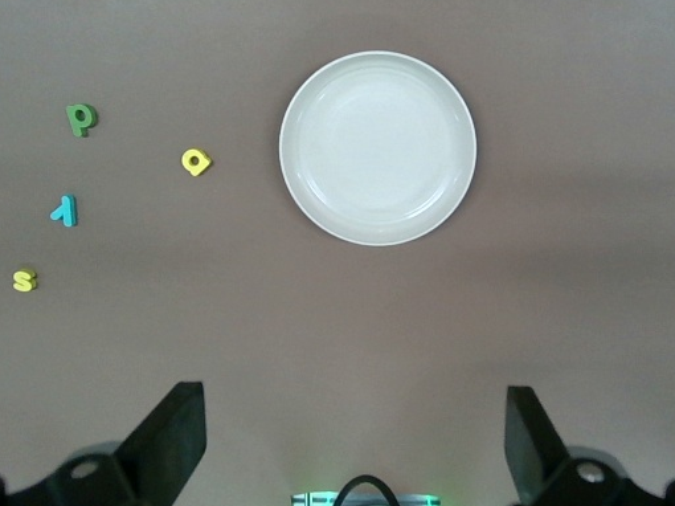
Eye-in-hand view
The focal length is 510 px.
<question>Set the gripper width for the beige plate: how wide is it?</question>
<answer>19.9cm</answer>
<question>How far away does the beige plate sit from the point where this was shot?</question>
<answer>53.6cm</answer>
